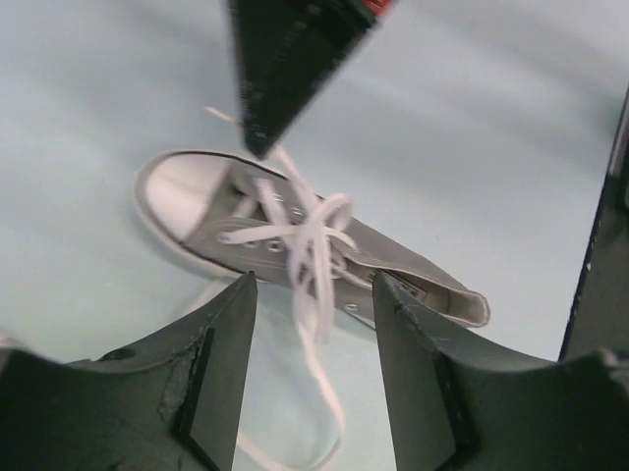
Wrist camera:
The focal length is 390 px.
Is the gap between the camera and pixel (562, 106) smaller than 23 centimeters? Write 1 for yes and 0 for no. 0
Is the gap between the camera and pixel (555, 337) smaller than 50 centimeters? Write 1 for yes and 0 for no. 1
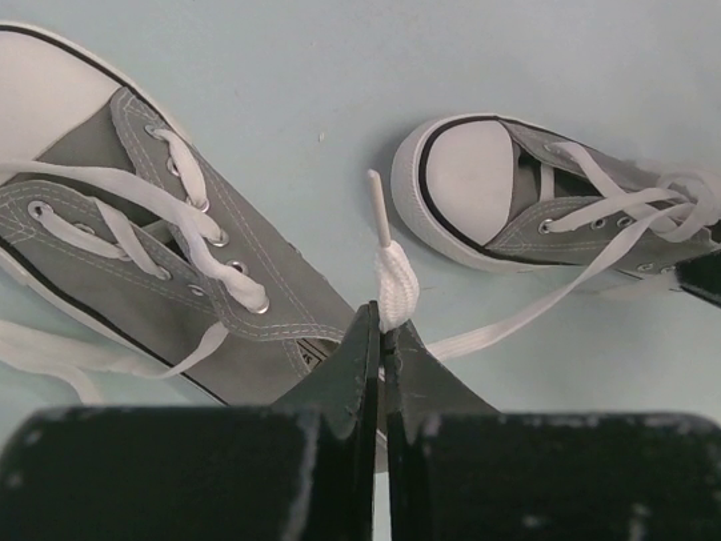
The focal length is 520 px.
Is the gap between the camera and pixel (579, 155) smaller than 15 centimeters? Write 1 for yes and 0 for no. 0
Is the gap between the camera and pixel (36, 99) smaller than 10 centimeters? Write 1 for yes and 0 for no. 0
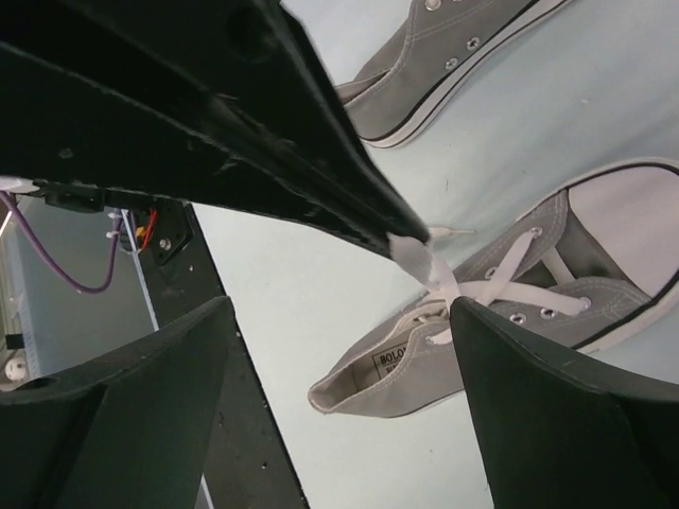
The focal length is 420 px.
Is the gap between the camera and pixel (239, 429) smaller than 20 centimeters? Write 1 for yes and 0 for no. 0
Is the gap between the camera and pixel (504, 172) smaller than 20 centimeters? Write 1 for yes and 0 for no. 0
